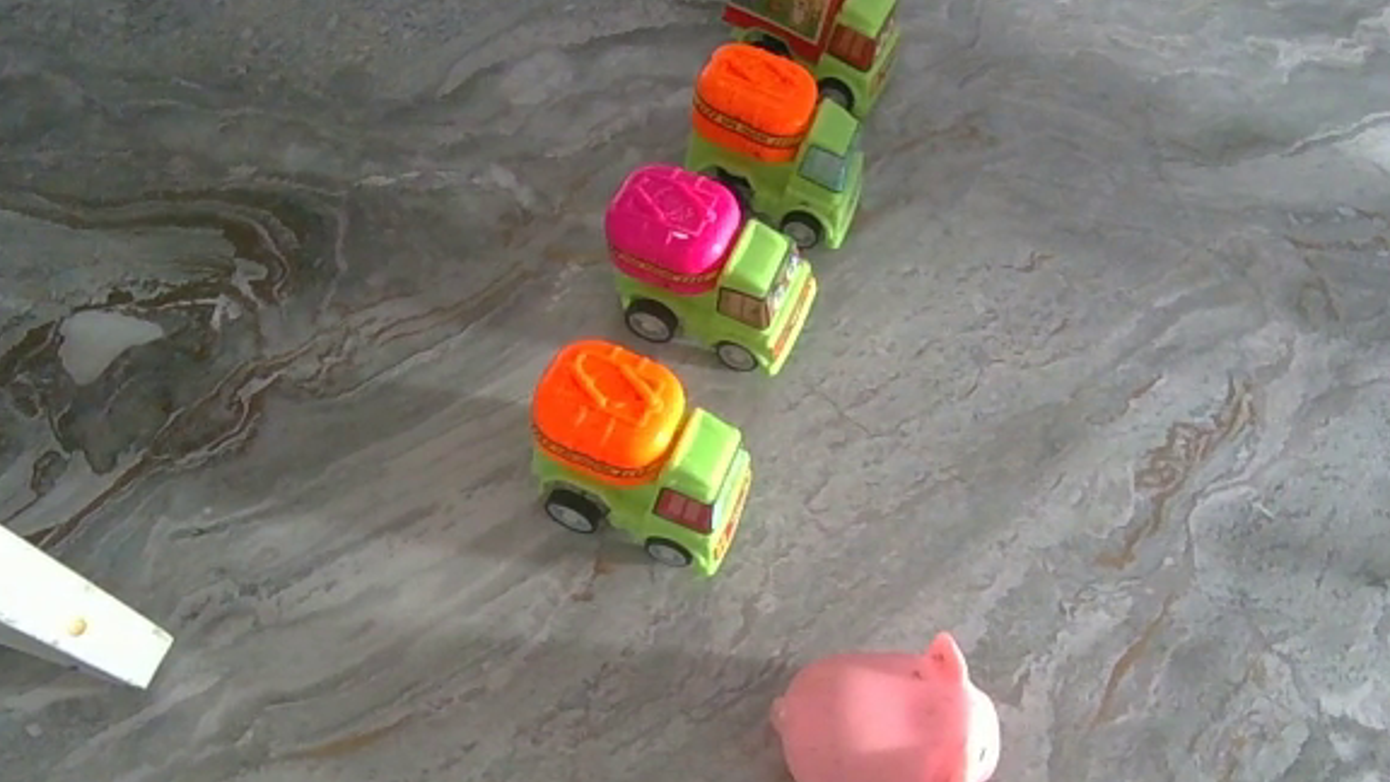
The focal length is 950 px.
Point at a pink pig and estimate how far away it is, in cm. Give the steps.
Pixel: (874, 725)
Edge pixels: (784, 753), (992, 708)
Size in the image = sqrt((992 - 784)^2 + (753 - 708)^2) = 213 px
Real size ≈ 4.3 cm
Distance from the camera = focal length * real size / size in the image = 950 * 4.3 / 213 = 19.2 cm
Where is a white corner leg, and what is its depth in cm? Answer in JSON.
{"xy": [6, 592], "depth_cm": 14.0}
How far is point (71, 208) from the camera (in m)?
0.230
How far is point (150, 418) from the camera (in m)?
0.212
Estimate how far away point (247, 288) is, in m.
0.228
